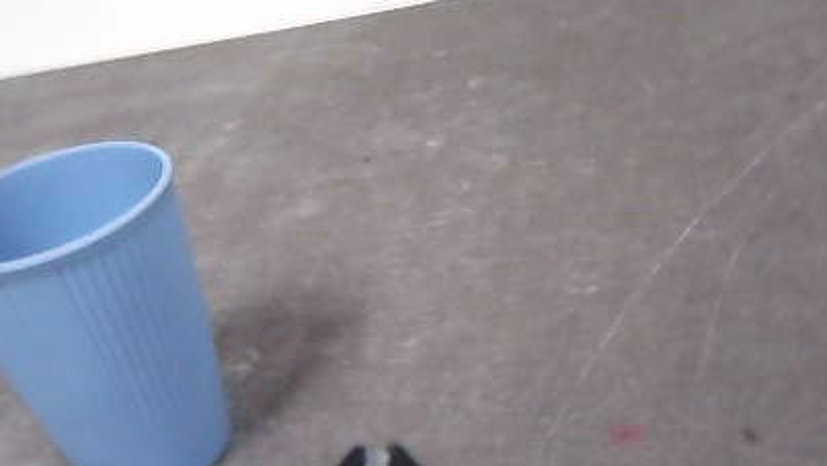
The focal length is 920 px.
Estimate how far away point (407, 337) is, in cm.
37.1
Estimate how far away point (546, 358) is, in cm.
33.9
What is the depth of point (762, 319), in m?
0.328
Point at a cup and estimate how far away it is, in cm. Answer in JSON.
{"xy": [91, 321], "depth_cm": 27.6}
